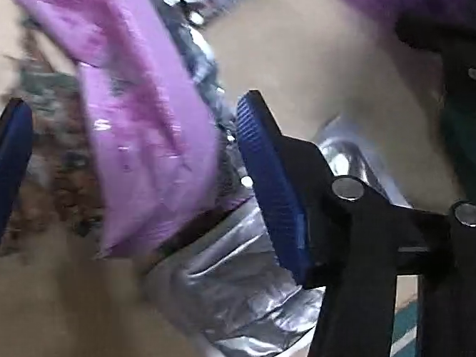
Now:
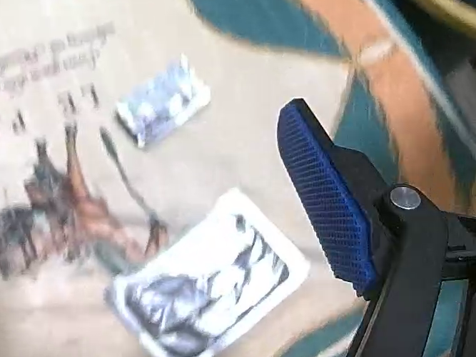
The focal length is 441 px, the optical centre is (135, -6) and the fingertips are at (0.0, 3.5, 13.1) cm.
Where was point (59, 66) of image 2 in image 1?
out of view
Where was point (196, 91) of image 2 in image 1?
out of view
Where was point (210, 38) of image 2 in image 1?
out of view
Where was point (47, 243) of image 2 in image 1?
[45, 204]
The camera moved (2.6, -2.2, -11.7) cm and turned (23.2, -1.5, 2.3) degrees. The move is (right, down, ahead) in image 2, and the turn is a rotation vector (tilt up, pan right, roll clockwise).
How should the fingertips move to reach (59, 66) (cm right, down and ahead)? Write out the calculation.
In image 1: out of view, so can't triangulate
Estimated depth: about 28.1 cm
Right of the camera = (x - centre x) * depth / focal length = (59 - 135) * 28.1 / 441 = -4.8 cm
Down from the camera = (y - centre y) * depth / focal length = (66 - (-6)) * 28.1 / 441 = 4.6 cm
From the fingertips = (right, down, depth) - fingertips = (-4.8, 4.6, 28.1) - (0.0, 3.5, 13.1) = (-4.8, 1.1, 15.0) cm
Between the fingers? no
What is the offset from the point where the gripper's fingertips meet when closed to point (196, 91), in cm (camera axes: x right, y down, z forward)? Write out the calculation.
In image 1: out of view, so can't triangulate
Estimated depth: about 27.6 cm
Right of the camera: about 3.9 cm
Down from the camera: about 6.2 cm
From the fingertips = (right, down, depth) - fingertips = (3.9, 6.2, 27.6) - (0.0, 3.5, 13.1) = (3.9, 2.7, 14.5) cm
Between the fingers? no
